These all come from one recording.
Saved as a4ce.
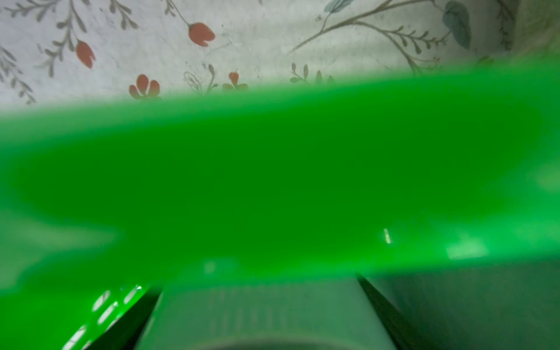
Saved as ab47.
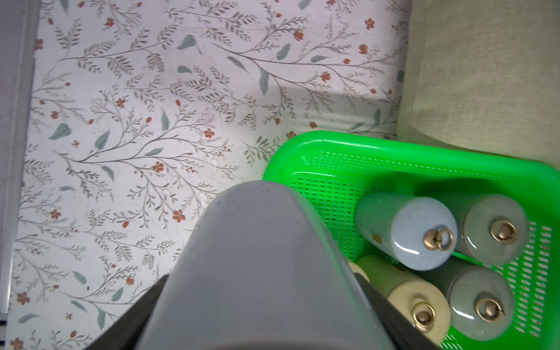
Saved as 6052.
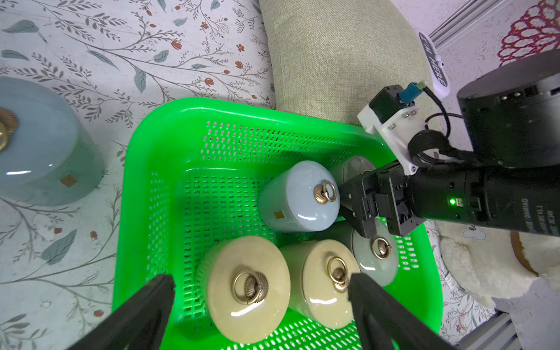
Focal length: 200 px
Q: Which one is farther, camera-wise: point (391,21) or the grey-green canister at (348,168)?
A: point (391,21)
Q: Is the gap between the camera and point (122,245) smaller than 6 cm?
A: no
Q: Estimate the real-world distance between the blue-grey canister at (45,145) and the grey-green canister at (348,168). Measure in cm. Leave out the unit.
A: 30.7
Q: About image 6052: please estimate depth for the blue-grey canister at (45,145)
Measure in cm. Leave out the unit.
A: 14.2
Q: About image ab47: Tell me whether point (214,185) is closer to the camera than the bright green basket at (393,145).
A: no
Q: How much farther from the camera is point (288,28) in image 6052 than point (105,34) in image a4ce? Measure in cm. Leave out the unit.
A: 21.7
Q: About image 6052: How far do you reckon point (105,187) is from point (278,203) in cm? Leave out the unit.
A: 19.7
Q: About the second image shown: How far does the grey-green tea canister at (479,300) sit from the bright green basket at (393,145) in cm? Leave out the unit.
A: 18.9
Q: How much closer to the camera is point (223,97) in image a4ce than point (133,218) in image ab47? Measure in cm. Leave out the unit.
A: 18.6
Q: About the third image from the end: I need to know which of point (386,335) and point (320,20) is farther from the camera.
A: point (320,20)
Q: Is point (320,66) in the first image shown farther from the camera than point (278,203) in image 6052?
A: no
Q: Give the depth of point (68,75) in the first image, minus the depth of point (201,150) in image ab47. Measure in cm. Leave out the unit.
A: -20.1
